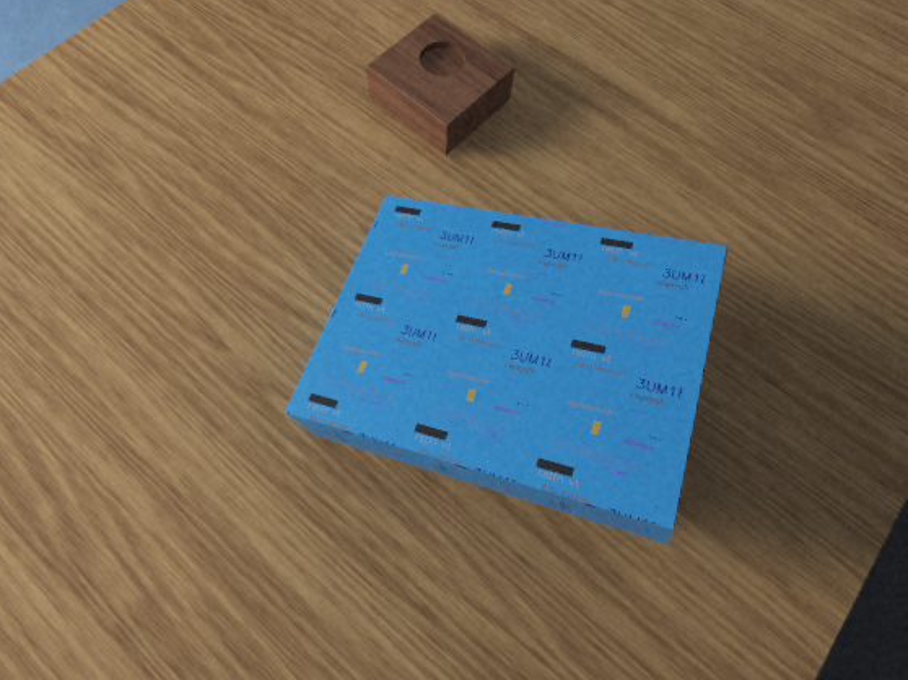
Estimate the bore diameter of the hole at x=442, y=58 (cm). About 3.6 centimeters.
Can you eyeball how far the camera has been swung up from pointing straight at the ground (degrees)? About 21°.
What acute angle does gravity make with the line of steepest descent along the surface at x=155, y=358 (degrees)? About 90°.
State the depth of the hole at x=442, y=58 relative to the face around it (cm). About 0.7 centimeters.
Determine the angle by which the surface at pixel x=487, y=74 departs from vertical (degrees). About 90°.
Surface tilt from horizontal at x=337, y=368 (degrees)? About 16°.
